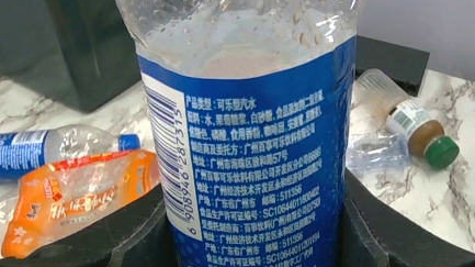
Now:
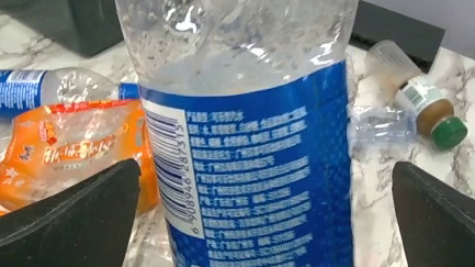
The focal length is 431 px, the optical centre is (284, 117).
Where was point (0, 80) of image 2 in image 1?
[5, 143]
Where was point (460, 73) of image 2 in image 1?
[448, 92]
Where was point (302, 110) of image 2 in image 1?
moved
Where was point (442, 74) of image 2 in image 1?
[431, 95]
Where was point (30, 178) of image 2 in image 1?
[38, 235]
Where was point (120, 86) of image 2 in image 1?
[119, 138]
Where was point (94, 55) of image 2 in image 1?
[94, 110]
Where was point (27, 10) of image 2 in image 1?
[28, 73]
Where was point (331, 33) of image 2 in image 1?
moved
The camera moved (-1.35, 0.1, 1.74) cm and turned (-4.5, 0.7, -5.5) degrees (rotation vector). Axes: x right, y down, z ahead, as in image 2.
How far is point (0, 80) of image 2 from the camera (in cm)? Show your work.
Same point in image 1: (5, 143)
Lens distortion: small
Without the rotation = (5, 143) rotated by (4.5, -0.7, 5.5) degrees = (-2, 82)
Parallax in x = -2 - 0 = -2 px, too small to triangulate
Estimated depth ≈ 44.6 cm
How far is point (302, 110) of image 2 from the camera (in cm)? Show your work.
Same point in image 1: it moved, so can't triangulate
Estimated depth ≈ 10.2 cm
